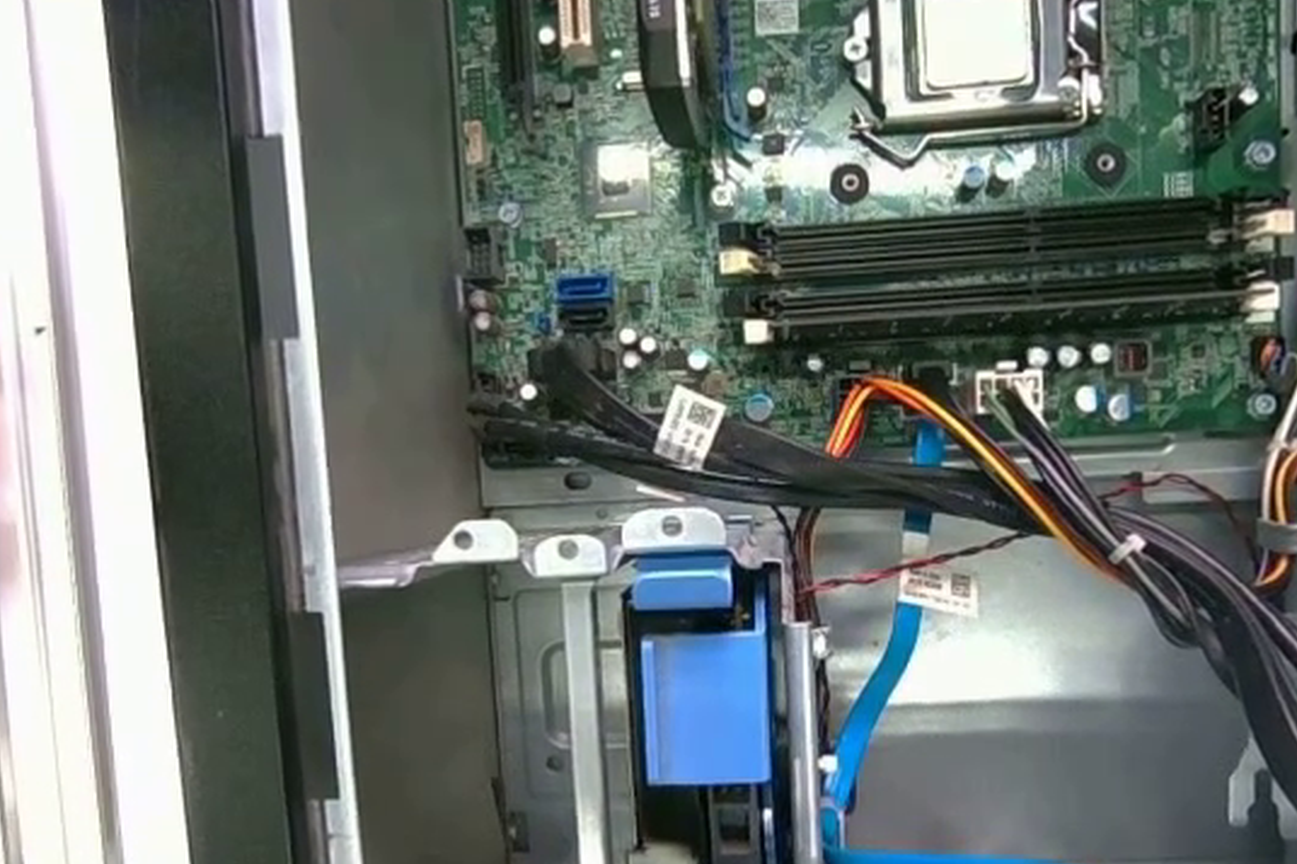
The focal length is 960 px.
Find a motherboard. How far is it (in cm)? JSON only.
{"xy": [768, 182], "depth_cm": 29.5}
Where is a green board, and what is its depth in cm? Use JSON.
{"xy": [1186, 25], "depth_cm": 28.0}
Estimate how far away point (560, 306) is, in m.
0.297
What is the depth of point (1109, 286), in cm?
28.1
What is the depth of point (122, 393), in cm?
34.1
